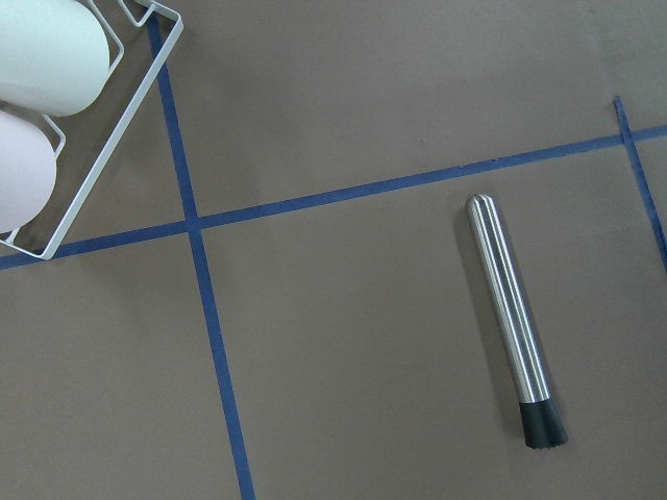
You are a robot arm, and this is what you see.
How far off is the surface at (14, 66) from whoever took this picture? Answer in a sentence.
It's about 0.25m away.
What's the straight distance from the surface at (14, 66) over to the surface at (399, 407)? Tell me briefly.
0.34m or so.
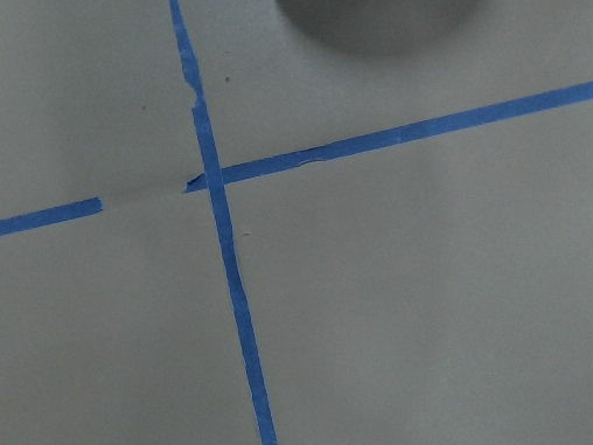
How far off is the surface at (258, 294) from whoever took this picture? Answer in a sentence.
It's about 0.33m away.
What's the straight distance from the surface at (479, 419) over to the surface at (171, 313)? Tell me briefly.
0.19m or so.
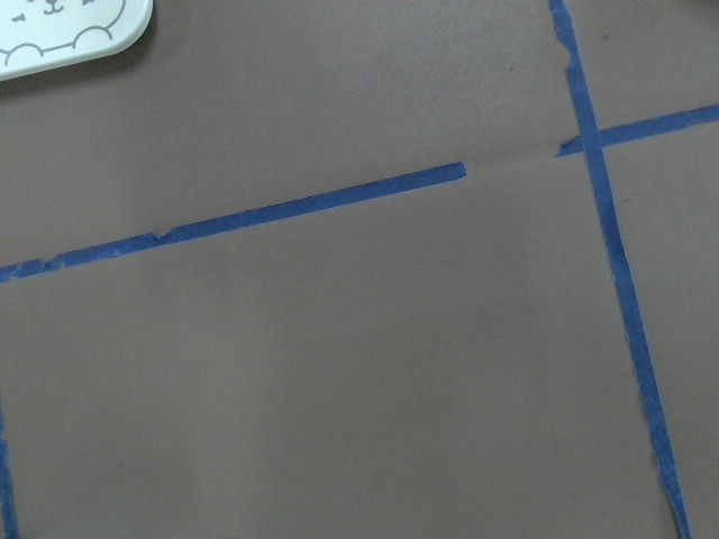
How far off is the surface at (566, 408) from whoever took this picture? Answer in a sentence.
It's about 0.29m away.
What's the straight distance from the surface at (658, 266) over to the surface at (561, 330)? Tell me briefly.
0.06m or so.
